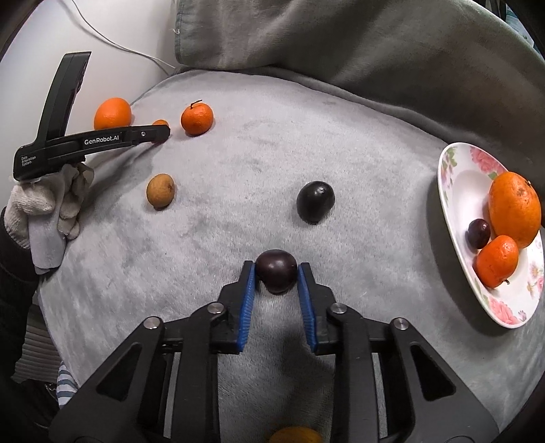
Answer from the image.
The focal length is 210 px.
From the surface at [229, 261] to the surface at [114, 174] it is 18.3 cm.
Relative to the camera, the surface at [382, 294] sits at a depth of 10.9 cm.
The depth of the surface at [213, 317] is 7.1 cm.
From where the picture was taken, the surface at [356, 190] is about 15.1 cm away.
